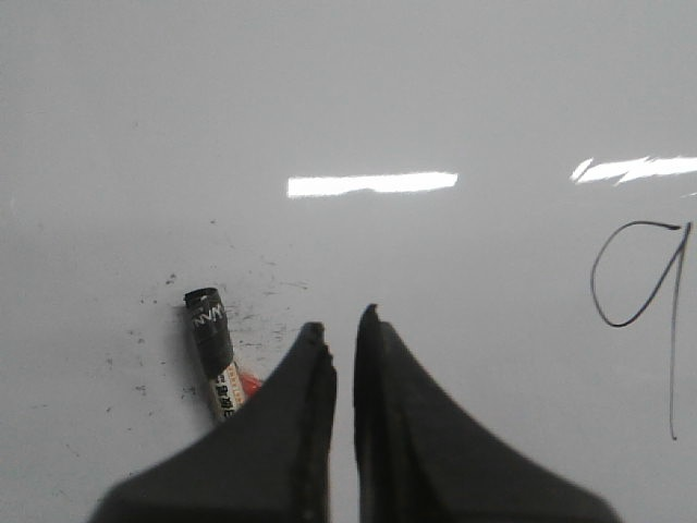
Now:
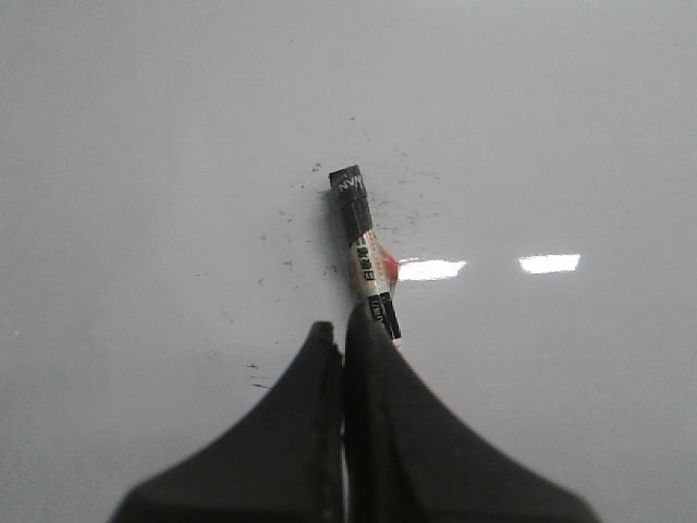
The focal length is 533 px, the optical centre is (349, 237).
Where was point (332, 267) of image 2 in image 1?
[191, 390]
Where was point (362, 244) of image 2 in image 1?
[221, 382]
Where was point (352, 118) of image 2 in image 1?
[211, 222]
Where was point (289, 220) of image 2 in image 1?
[139, 341]
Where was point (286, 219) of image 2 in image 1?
[137, 340]
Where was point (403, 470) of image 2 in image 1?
on the gripper
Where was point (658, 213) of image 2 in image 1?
[516, 319]
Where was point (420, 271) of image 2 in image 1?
hidden
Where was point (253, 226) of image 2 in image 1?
[96, 349]
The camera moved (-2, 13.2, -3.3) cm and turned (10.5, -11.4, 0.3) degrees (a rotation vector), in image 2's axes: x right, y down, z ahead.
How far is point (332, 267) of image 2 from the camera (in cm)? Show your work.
In image 1: (191, 390)
Lens distortion: small
With the camera's turn undone = (191, 390) rotated by (-10.5, 11.4, -0.3) degrees = (296, 495)
Disparity in y = 495 - 267 = 228 px
Pixels from centre = 495 - 237 = 258 px
Depth = (focal length * move down - pixels from centre * move ahead) / disparity = (533 * 13.2 - 258 * (-3.3)) / 228 = (7035.6 - (-851.4)) / 228 = 7887 / 228 = 34.6 cm
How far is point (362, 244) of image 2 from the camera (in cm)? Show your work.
In image 1: (221, 382)
Lens distortion: small
With the camera's turn undone = (221, 382) rotated by (-10.5, 11.4, -0.3) degrees = (326, 488)
Disparity in y = 488 - 244 = 244 px
Pixels from centre = 488 - 237 = 251 px
Depth = (focal length * move down - pixels from centre * move ahead) / disparity = (533 * 13.2 - 251 * (-3.3)) / 244 = (7035.6 - (-828.3)) / 244 = 7863.9 / 244 = 32.2 cm
